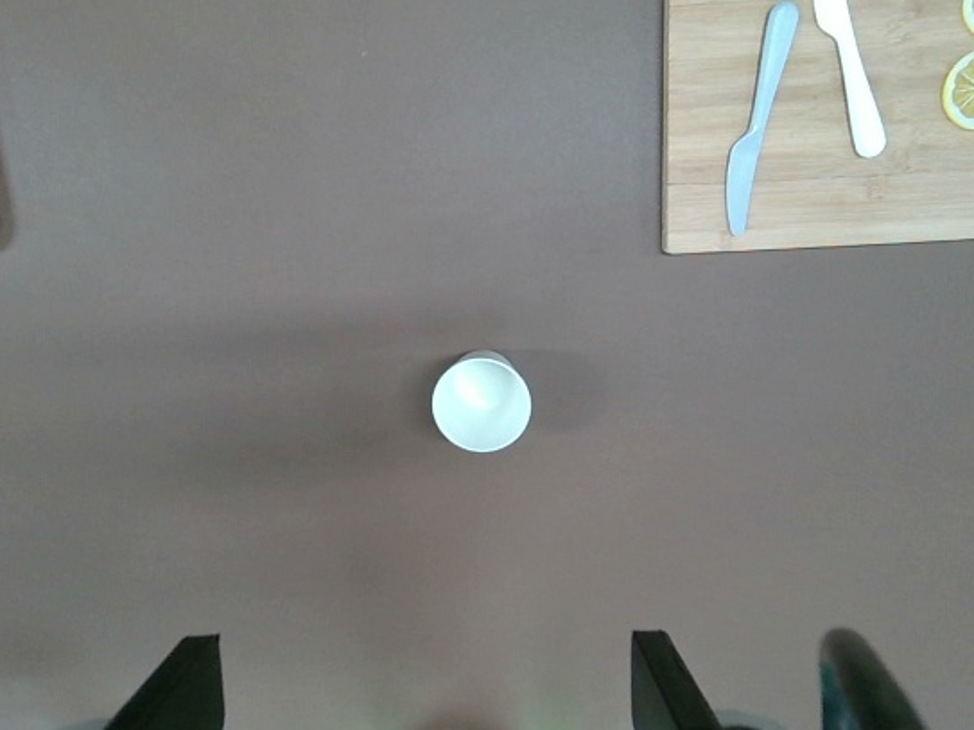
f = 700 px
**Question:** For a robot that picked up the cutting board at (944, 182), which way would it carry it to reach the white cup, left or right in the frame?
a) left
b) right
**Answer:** a

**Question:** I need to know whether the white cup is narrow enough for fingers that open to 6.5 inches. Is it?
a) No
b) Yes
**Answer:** b

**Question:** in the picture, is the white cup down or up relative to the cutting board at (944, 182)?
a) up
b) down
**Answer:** b

